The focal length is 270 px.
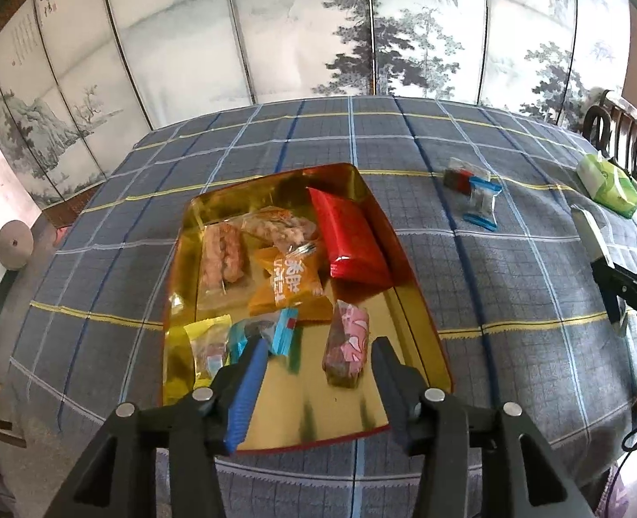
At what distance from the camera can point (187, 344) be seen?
0.619ft

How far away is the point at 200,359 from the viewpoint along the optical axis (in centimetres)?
17.7

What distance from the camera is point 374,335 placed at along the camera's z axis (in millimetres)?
202

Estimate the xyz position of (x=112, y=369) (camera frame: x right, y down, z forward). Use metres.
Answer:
(-0.205, 0.107, 0.195)

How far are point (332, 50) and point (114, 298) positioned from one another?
101.9cm

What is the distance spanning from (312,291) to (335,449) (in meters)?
0.117

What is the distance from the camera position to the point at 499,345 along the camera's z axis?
0.584 ft

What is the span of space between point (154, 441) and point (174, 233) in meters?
0.291

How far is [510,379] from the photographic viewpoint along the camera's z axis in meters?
0.158

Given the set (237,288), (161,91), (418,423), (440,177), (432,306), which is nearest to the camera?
(418,423)

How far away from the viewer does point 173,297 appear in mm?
189

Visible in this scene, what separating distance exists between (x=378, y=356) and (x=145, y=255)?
30.3 cm

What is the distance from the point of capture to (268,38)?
760 mm

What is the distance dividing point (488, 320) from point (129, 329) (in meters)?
0.340

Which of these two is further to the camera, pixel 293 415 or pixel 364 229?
pixel 364 229

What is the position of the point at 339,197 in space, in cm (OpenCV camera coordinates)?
(2.1, -6.1, 26.6)

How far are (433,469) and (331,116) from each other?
0.537m

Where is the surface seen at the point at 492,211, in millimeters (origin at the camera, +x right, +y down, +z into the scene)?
(194, -55, 256)

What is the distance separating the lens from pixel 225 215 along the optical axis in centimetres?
27.9

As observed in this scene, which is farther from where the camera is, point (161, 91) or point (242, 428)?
point (161, 91)

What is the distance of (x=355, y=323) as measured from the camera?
0.174 meters

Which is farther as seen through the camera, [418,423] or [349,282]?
[349,282]

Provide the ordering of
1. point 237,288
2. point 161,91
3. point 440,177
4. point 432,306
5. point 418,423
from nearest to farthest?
1. point 418,423
2. point 432,306
3. point 237,288
4. point 440,177
5. point 161,91
